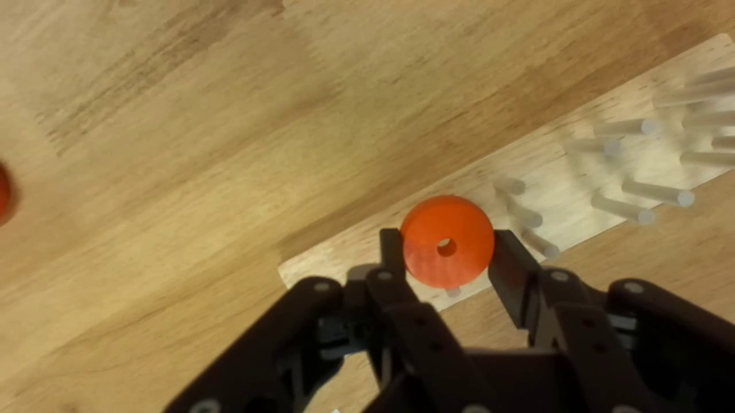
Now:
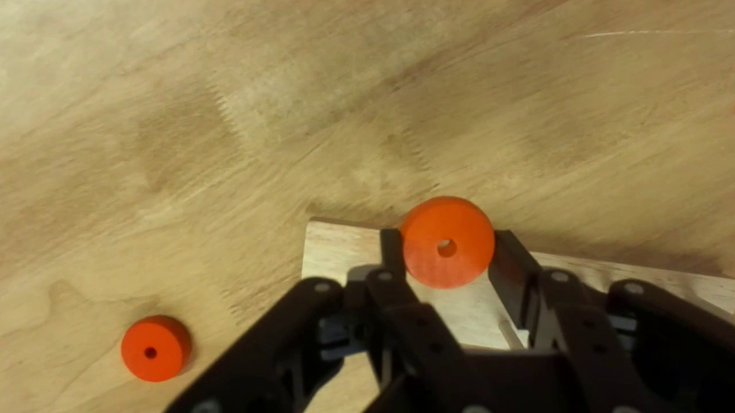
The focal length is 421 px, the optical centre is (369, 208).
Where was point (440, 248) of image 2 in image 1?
moved
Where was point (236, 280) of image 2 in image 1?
[51, 99]
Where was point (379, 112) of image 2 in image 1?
out of view
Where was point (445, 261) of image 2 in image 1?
moved
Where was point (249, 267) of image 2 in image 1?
[63, 81]
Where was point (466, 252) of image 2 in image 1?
moved
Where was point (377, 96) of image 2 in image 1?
out of view
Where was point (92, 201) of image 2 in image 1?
out of view
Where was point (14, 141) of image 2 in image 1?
out of view
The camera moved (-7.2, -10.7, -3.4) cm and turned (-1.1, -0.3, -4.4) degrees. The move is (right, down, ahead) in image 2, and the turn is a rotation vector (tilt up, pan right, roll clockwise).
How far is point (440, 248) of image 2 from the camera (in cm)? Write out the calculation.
In image 1: it moved, so can't triangulate
Estimated depth ~ 16.7 cm
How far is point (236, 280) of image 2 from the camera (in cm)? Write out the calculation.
In image 1: (51, 99)
Lens distortion: small
Without the rotation = (51, 99) rotated by (1.1, 0.3, 4.4) degrees = (62, 67)
Parallax in y = 67 - 280 = -213 px
Pixels from centre = 67 - 208 = -141 px
Depth = (focal length * move down - pixels from centre * move ahead) / parallax = (421 * (-10.7) - (-141) * (-3.4)) / (-213) = (-4504.7 - 479.4) / (-213) = -4984.1 / (-213) = 23.4 cm
